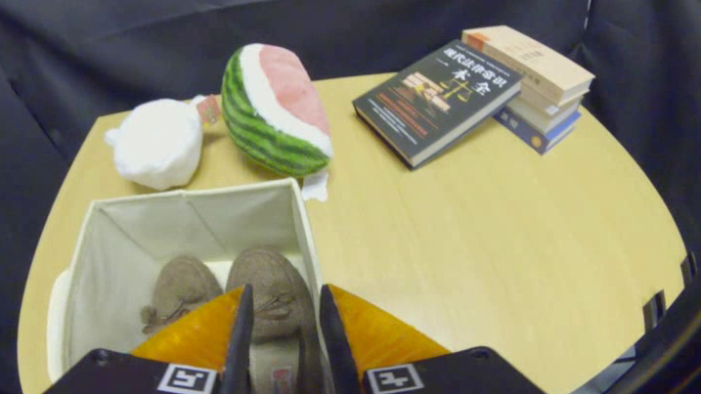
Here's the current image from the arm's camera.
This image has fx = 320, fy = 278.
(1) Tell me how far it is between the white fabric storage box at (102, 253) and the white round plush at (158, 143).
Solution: approx 22.0 centimeters
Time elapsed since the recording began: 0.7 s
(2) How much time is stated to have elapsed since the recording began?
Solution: The stated elapsed time is 0.7 s.
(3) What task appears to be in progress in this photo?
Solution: The gripper appears to be placing shoes into a storage box or taking them out of it.
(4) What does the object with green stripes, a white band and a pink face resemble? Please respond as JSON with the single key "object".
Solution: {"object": "watermelon slice"}
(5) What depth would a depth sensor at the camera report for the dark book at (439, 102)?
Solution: I'd estimate 47.8 centimeters.
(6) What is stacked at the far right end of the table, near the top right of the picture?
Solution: It is a stack of books.
